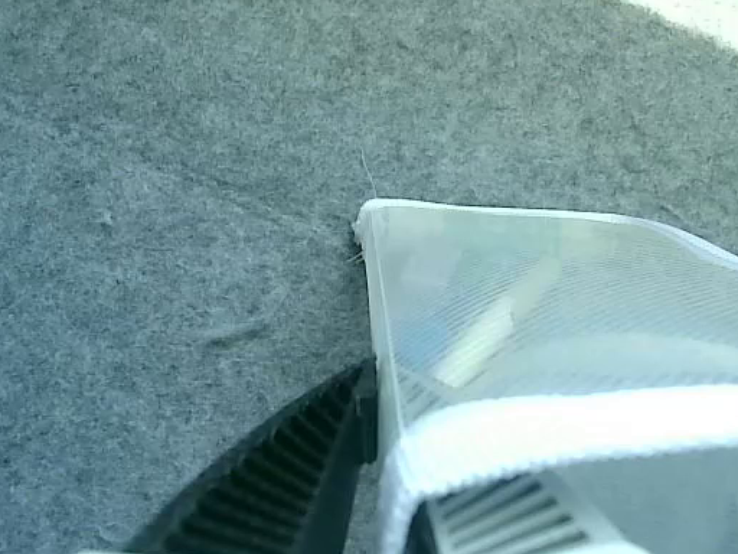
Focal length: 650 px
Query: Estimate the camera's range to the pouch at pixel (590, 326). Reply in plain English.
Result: The range from the camera to the pouch at pixel (590, 326) is 25.1cm.
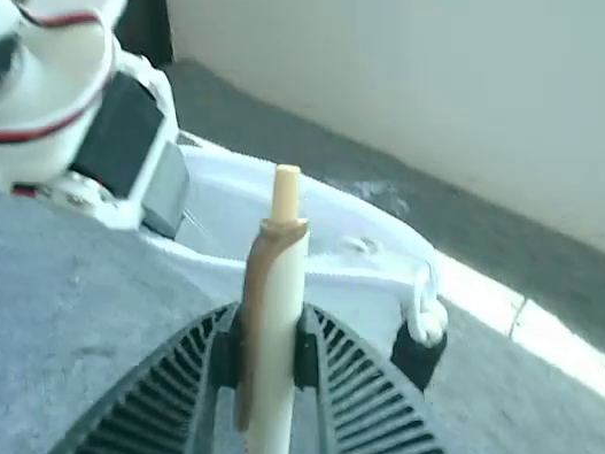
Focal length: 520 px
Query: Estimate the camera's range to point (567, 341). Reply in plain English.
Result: The range from the camera to point (567, 341) is 38.0cm.
